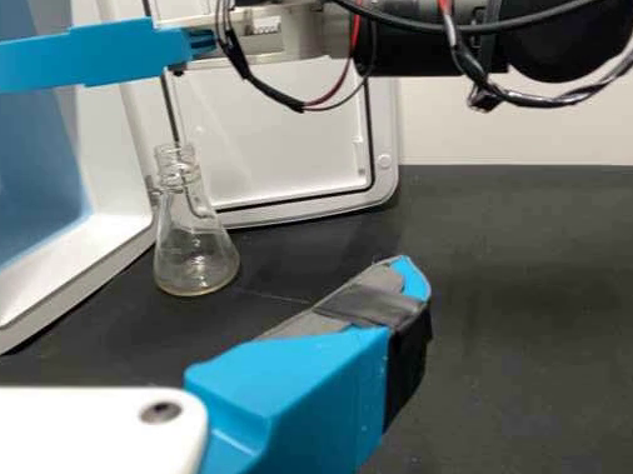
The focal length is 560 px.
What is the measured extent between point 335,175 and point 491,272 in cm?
21.4

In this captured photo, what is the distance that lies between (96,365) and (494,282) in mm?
329

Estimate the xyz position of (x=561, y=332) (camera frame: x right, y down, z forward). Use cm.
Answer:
(17.8, 6.9, 41.1)

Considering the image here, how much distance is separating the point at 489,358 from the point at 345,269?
0.17 metres

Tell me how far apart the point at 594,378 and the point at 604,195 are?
1.034 ft

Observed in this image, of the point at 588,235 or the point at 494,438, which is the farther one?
the point at 588,235

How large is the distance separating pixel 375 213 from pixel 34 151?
380 mm

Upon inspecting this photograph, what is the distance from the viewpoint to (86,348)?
1.502 ft

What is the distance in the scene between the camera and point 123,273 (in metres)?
0.57

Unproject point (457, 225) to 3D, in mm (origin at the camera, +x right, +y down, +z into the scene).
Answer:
(148, -12, 587)

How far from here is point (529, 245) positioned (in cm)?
53.2

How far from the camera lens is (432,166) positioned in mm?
763

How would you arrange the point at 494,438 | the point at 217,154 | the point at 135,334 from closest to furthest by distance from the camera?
the point at 494,438, the point at 135,334, the point at 217,154

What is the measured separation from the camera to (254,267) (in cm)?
55.4

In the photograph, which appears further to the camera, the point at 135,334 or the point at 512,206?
the point at 512,206

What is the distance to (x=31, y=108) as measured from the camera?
0.59 meters

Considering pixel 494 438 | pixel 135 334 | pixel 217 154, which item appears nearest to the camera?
pixel 494 438

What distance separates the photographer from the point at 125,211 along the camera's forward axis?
24.35 inches

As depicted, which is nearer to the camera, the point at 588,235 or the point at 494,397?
the point at 494,397

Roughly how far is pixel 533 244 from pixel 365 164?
0.20m

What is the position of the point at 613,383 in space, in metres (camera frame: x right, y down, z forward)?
(0.187, 0.092, 0.359)

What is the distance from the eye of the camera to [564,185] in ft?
2.14

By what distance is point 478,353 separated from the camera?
39.8 centimetres
